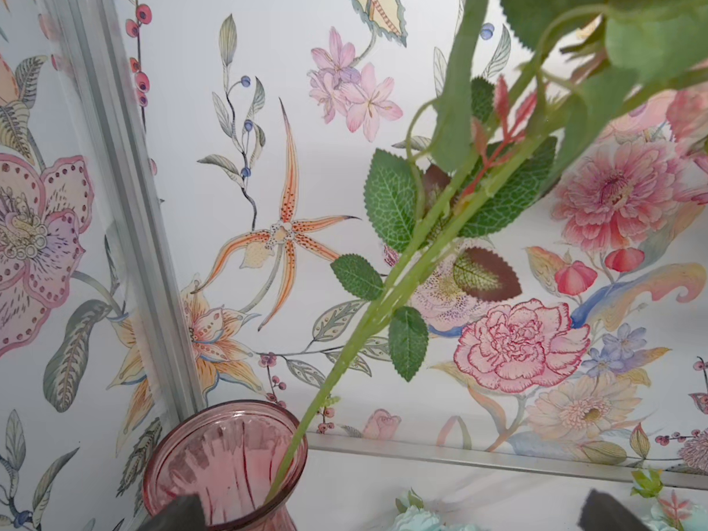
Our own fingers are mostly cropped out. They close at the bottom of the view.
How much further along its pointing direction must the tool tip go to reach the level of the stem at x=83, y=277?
29.1 centimeters
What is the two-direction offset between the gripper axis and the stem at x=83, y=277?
left by 30.7 centimeters, then down by 7.0 centimeters
